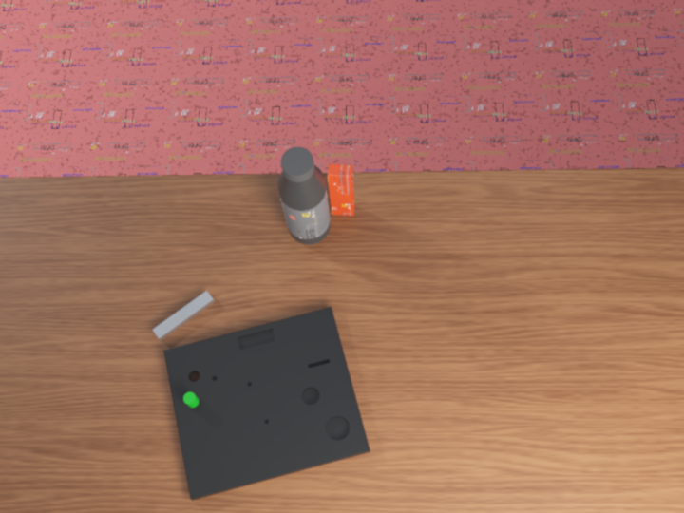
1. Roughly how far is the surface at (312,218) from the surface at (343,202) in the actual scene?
5.5 centimeters.
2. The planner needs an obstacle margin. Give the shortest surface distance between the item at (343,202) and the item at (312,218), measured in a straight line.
0.4 centimeters.
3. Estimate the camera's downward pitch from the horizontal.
68 degrees.
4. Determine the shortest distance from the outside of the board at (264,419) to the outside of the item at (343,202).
10.6 centimeters.
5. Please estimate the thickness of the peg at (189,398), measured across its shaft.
1.1 centimeters.
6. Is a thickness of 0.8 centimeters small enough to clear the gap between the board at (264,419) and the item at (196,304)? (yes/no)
Yes.
